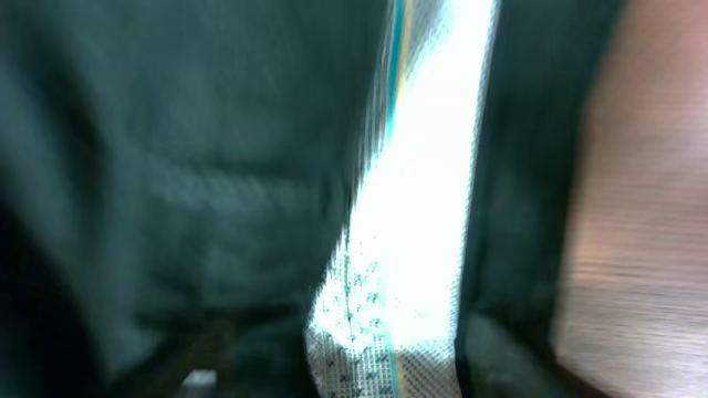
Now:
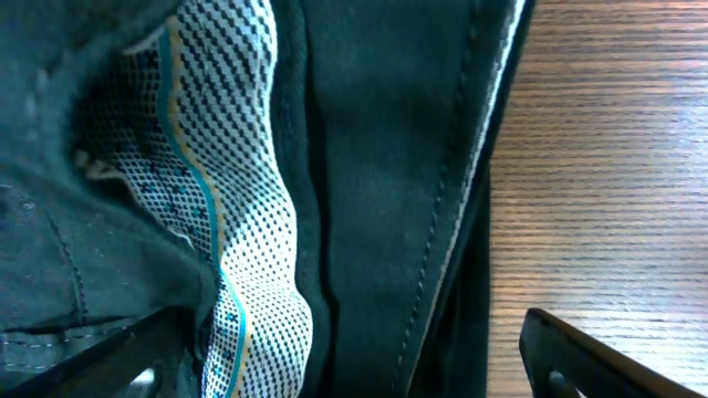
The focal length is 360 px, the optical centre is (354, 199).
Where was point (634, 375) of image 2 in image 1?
on the gripper
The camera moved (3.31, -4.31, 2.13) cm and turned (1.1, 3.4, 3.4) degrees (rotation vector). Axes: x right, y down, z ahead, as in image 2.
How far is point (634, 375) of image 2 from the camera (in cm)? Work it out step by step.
Match in image 1: it moves with the camera, so can't triangulate
Depth by eye ≈ 6.1 cm
